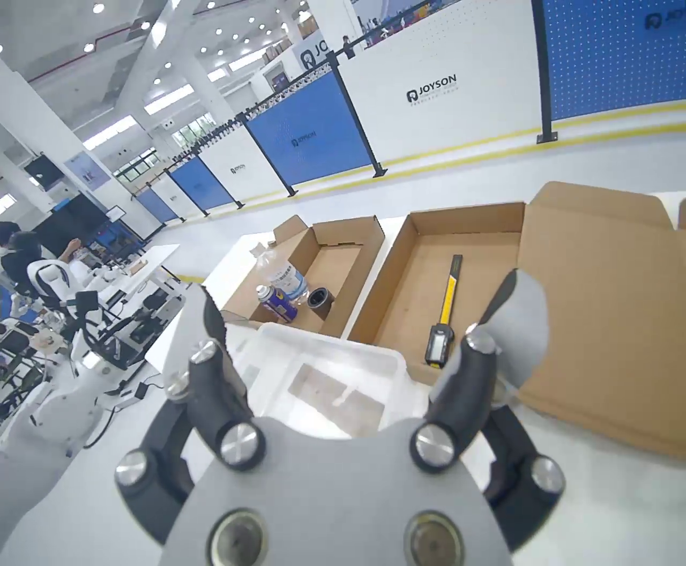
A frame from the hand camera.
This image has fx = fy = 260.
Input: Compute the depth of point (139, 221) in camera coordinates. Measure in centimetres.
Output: 563.3 centimetres
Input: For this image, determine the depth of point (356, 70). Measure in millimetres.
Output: 2064 millimetres
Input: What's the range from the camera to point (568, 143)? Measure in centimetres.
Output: 163.4 centimetres
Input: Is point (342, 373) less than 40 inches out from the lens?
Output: Yes
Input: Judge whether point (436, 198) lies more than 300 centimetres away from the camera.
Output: No
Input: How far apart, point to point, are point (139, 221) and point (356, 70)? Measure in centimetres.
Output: 593.7 centimetres
